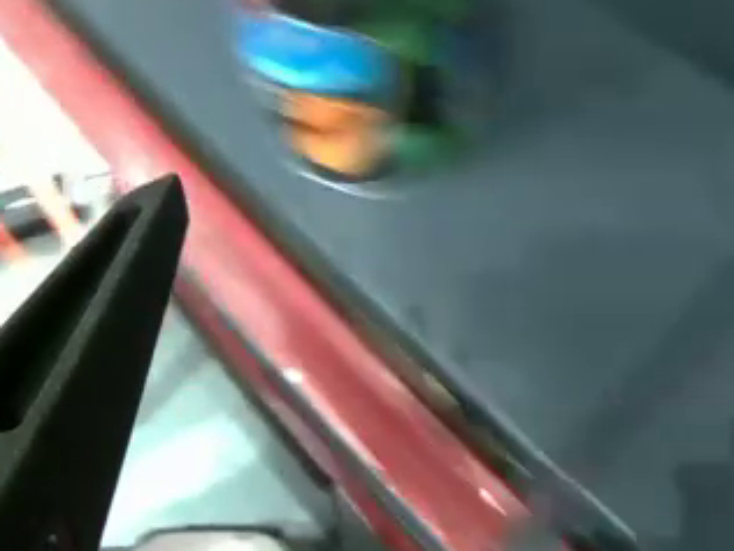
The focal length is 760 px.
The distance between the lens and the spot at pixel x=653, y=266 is 20.6 centimeters.
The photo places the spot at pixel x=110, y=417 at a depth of 9.5 centimeters.
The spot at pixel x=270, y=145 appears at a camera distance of 24.9 centimeters.
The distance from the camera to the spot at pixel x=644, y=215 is 21.3 centimeters.
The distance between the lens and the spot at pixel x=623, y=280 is 20.5 centimeters.
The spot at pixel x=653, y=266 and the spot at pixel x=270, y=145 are 12.6 centimeters apart.
